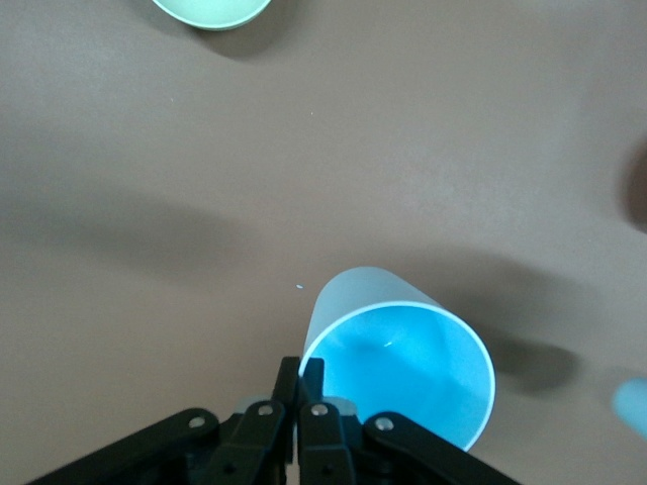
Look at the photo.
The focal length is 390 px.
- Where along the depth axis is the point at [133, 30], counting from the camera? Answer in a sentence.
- The distance between the lens and the point at [133, 30] is 0.381m.
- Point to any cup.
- [399, 365]
